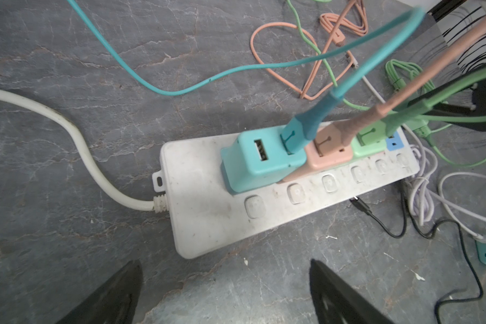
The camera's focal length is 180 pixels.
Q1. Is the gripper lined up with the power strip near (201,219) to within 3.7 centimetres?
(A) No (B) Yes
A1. (B) Yes

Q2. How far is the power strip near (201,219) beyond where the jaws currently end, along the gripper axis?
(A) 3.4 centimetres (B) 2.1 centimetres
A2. (A) 3.4 centimetres

